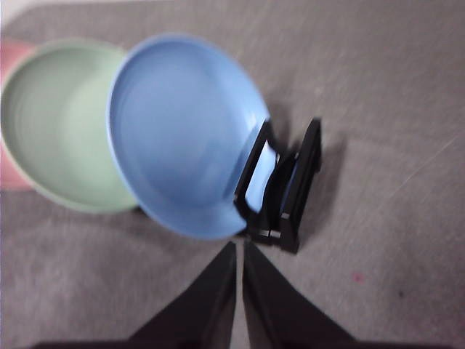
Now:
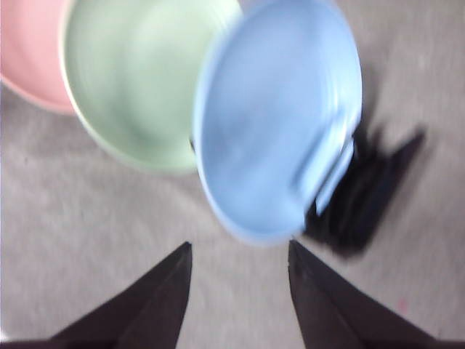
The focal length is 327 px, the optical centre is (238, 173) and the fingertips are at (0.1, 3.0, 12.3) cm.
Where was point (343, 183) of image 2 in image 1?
[271, 183]
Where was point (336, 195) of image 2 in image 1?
[267, 194]
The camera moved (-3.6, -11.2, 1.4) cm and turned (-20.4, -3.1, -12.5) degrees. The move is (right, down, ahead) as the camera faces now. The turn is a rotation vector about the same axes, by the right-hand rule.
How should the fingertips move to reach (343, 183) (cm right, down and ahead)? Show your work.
Same point in image 1: (271, 183)
Lens distortion: small
Without the rotation = (271, 183) rotated by (20.4, 3.1, 12.5) degrees = (301, 73)
Parallax in y = 73 - 183 = -110 px
Pixels from centre = 73 - 173 = -100 px
Depth = (focal length * move down - pixels from centre * move ahead) / parallax = (327 * (-11.2) - (-100) * 1.4) / (-110) = (-3662.4 - (-140)) / (-110) = -3522.4 / (-110) = 32.0 cm
Right of the camera = (x - centre x) * depth / focal length = (343 - 238) * 32.0 / 327 = 10.3 cm
Down from the camera = (y - centre y) * depth / focal length = (183 - 173) * 32.0 / 327 = 1.0 cm
Offset = (right, down, depth) - fingertips = (10.3, 1.0, 32.0) - (0.1, 3.0, 12.3) = (10.2, -2.0, 19.7) cm
Is that point where the fingertips would close? no
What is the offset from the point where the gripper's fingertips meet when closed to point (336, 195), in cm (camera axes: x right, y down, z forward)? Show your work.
Same point in image 1: (267, 194)
Lens distortion: small
Without the rotation = (267, 194) rotated by (20.4, 3.1, 12.5) degrees = (294, 84)
Parallax in y = 84 - 195 = -111 px
Pixels from centre = 84 - 173 = -89 px
Depth = (focal length * move down - pixels from centre * move ahead) / parallax = (327 * (-11.2) - (-89) * 1.4) / (-111) = (-3662.4 - (-124.6)) / (-111) = -3537.8 / (-111) = 31.9 cm
Right of the camera = (x - centre x) * depth / focal length = (336 - 238) * 31.9 / 327 = 9.6 cm
Down from the camera = (y - centre y) * depth / focal length = (195 - 173) * 31.9 / 327 = 2.1 cm
Offset = (right, down, depth) - fingertips = (9.6, 2.1, 31.9) - (0.1, 3.0, 12.3) = (9.5, -0.9, 19.6) cm
Is that point where the fingertips would close? no
